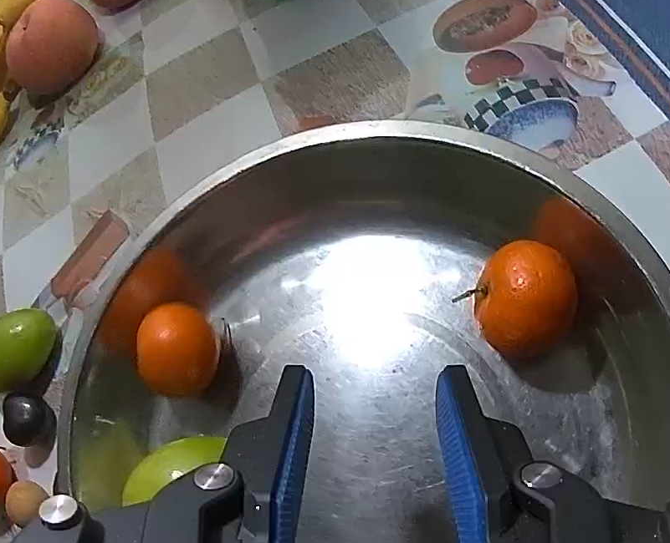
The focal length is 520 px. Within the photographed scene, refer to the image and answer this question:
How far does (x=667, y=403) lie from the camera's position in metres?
0.127

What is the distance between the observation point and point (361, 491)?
0.565 feet

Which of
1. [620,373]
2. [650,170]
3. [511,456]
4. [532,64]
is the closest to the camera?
[511,456]

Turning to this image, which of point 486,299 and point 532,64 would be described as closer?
point 486,299

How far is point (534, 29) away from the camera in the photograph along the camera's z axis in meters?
0.211

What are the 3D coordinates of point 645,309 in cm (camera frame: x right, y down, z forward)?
(9.4, 1.2, 13.5)

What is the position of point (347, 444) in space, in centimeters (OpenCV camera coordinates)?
(0.4, 6.3, 18.0)

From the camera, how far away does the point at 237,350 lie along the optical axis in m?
0.208

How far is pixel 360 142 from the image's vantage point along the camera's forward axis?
18.3cm

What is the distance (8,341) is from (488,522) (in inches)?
9.42

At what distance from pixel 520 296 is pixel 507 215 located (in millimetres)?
38

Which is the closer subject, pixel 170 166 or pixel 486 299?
pixel 486 299

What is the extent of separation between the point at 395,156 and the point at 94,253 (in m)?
0.170

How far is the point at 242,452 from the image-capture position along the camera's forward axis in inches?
3.63

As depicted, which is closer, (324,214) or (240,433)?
(240,433)

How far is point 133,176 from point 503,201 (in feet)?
0.636

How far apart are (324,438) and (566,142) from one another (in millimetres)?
151

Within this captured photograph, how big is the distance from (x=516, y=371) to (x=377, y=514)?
0.232 ft

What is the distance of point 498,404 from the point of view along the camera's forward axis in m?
0.167

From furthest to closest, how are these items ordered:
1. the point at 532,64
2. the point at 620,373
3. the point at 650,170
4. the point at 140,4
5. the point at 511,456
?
the point at 140,4
the point at 532,64
the point at 650,170
the point at 620,373
the point at 511,456

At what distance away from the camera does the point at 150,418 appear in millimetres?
205

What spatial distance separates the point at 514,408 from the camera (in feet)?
0.539

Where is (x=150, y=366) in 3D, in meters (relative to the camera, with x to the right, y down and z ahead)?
(-0.069, 0.036, 0.181)
